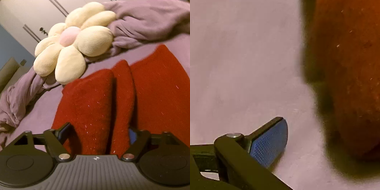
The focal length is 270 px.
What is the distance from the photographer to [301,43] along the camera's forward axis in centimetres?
22.8

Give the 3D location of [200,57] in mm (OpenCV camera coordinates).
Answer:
(-69, -27, 210)

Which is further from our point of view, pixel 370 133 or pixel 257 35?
pixel 257 35

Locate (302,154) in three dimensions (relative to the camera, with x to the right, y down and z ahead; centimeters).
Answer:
(1.0, 3.8, 17.1)

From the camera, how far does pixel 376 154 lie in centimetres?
15.8

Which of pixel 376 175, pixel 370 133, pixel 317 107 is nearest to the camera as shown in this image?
pixel 370 133

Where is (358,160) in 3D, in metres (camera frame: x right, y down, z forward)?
(0.046, 0.044, 0.168)

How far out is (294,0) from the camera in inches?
10.34

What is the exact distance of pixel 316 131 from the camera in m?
0.18

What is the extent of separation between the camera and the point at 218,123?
0.586ft

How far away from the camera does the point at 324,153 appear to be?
17.2 cm

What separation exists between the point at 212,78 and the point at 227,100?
2.3 cm

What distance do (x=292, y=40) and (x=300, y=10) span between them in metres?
0.04

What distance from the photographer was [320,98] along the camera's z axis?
19.6 centimetres

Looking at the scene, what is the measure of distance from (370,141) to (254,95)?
9.1 cm

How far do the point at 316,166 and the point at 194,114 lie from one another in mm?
88

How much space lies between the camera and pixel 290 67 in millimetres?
212

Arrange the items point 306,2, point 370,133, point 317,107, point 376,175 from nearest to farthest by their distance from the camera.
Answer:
point 370,133 → point 376,175 → point 317,107 → point 306,2

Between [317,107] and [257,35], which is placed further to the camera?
[257,35]

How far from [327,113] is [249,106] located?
5.5 cm

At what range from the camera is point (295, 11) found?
25.3 centimetres

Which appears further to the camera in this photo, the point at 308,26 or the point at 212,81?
the point at 308,26

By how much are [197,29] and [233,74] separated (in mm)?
61
